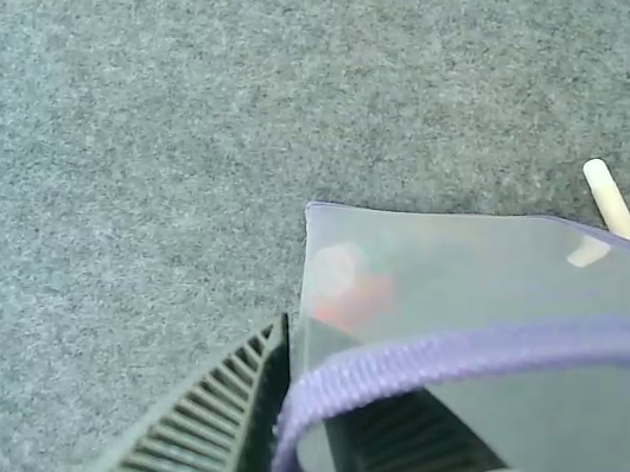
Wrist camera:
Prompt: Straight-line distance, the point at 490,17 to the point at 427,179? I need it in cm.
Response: Roughly 11 cm.

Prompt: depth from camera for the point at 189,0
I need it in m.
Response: Roughly 0.33 m.

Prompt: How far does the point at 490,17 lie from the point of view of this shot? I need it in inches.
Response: Roughly 12 in.

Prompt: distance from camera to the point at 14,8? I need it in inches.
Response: Roughly 13 in.

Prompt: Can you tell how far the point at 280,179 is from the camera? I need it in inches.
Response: Roughly 12 in.

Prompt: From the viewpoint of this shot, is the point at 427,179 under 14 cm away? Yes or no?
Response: No.

